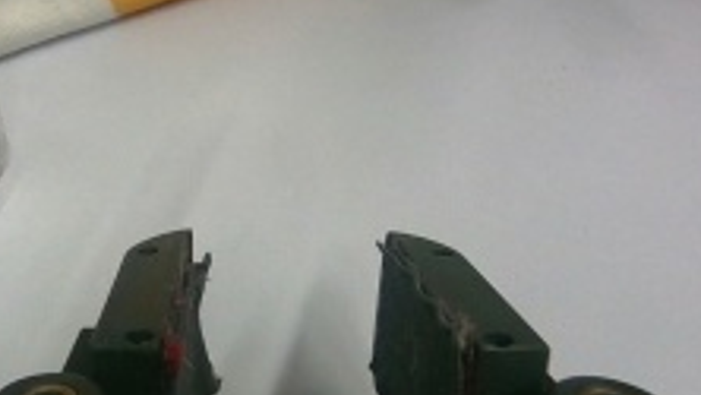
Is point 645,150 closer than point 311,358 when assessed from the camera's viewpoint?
No

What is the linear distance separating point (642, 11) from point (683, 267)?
9.2cm

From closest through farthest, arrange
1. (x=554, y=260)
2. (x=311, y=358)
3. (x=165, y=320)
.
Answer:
(x=165, y=320) < (x=311, y=358) < (x=554, y=260)

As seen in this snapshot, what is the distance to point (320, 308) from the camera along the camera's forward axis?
0.432ft

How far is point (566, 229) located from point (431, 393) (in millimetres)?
89

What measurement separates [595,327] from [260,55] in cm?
10.0

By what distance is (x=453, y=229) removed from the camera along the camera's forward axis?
151mm

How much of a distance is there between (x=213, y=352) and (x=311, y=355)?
0.059ft

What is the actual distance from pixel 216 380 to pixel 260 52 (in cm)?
9.4

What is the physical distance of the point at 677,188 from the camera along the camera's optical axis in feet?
0.564

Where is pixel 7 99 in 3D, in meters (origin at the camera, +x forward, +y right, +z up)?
(0.152, -0.080, 0.023)

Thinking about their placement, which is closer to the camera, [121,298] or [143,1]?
[121,298]

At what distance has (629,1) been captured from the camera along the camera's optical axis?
0.723 ft

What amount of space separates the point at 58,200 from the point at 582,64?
0.454ft

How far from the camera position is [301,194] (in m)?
0.150

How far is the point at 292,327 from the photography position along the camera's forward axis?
0.420ft

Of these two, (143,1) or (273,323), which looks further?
(143,1)

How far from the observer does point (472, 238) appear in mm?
150

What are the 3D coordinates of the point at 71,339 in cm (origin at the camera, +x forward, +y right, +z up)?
(11.6, -5.0, -2.6)

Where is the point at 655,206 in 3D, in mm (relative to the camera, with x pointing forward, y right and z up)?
(167, 66, -3)

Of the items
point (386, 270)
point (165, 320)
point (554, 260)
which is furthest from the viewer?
point (554, 260)

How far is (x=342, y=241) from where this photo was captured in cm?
14.3

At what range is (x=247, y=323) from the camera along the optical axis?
0.414ft
